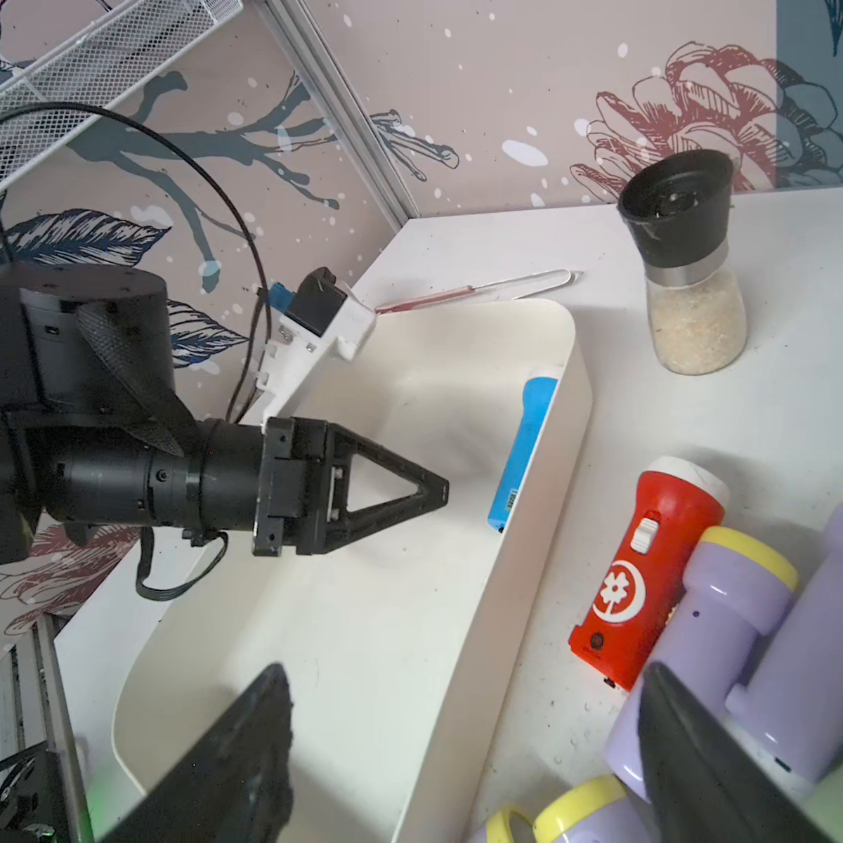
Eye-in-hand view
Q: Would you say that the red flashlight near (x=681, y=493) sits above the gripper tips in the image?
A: Yes.
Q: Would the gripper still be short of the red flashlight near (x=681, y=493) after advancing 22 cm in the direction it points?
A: no
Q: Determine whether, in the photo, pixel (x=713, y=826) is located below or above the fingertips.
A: Pixel (x=713, y=826) appears below the fingertips in the photo.
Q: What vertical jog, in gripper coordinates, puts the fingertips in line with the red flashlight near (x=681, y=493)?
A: It's 6 cm down.
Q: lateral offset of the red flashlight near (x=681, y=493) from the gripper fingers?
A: Maybe 12 cm to the right.
